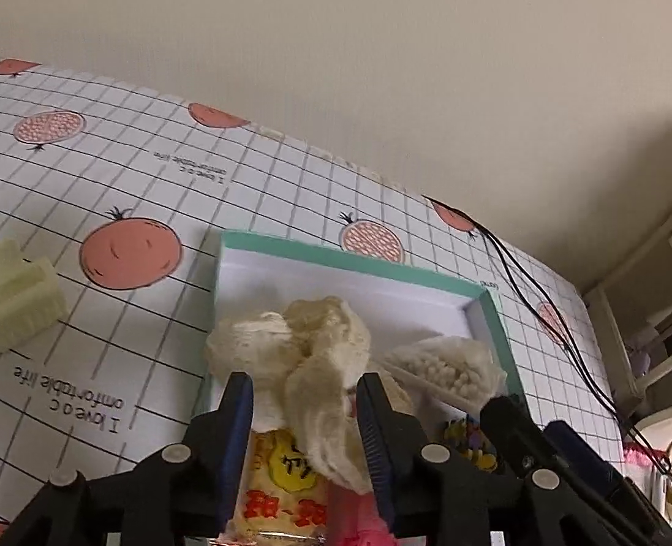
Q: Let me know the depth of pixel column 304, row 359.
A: 153 mm.
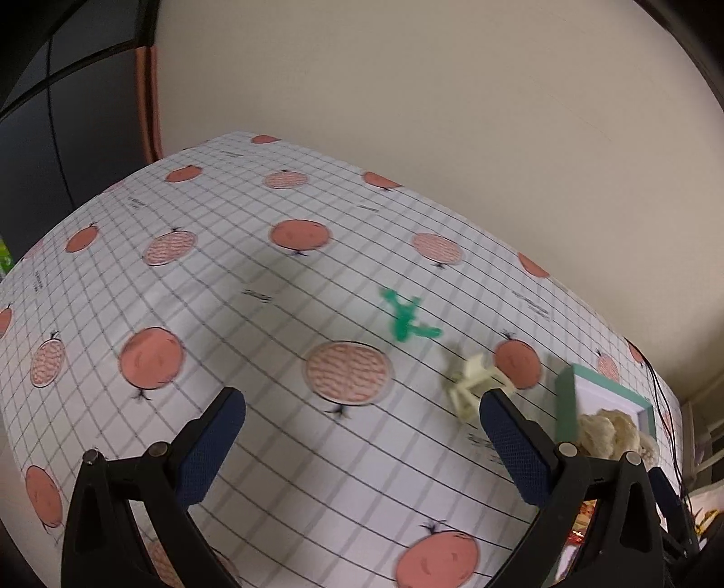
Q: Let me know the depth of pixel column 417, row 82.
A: 351 mm.
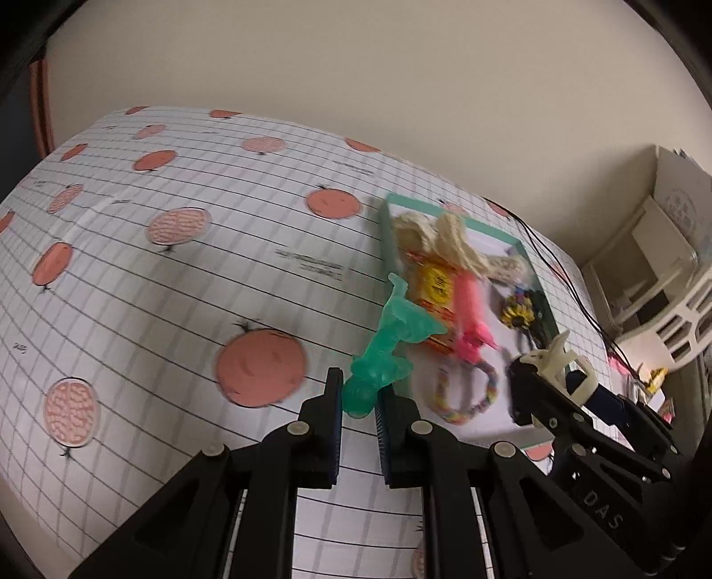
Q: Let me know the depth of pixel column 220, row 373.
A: 179 mm.
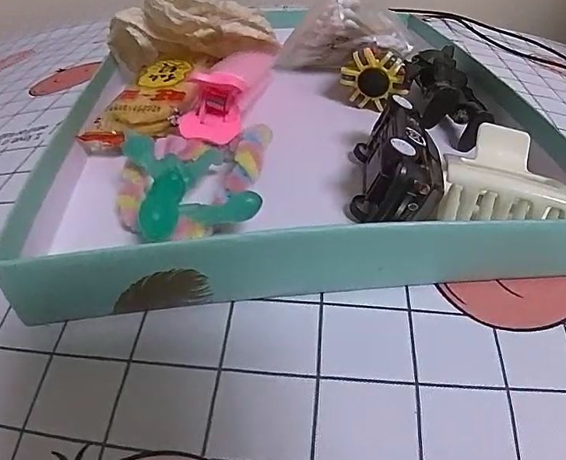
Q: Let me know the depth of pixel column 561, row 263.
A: 159 mm.
